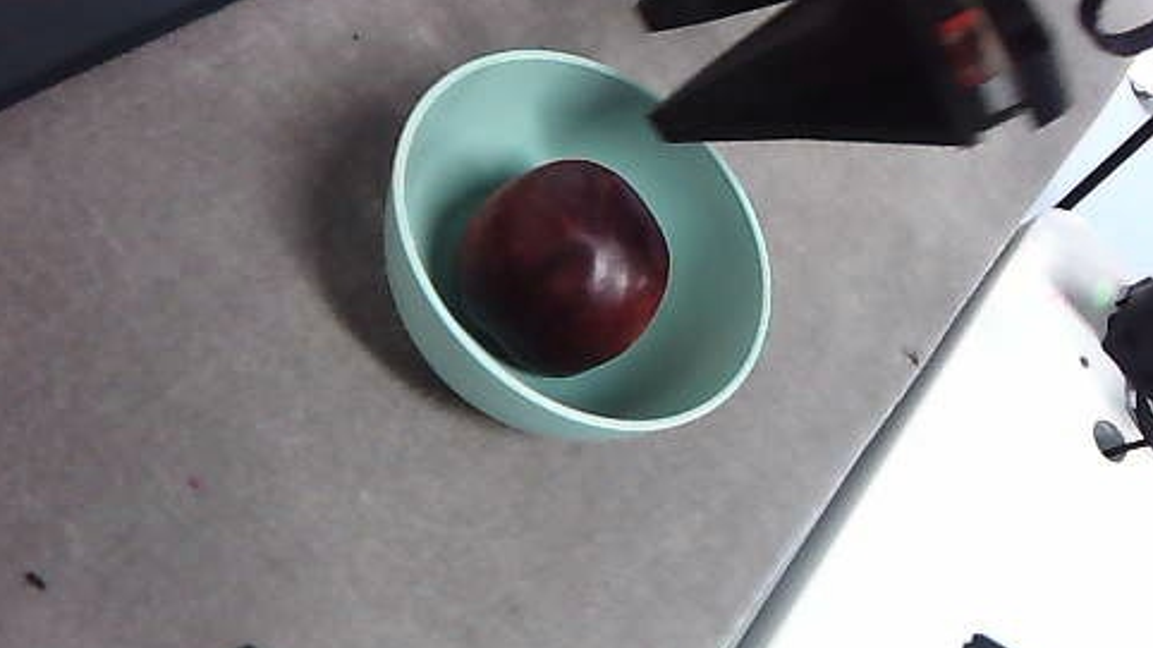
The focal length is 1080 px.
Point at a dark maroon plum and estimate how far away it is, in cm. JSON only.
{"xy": [565, 254], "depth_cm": 30.2}
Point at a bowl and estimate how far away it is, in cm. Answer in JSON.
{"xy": [513, 111], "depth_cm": 33.5}
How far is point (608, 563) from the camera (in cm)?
34.0
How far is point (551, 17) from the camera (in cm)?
40.6
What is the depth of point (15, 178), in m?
0.29
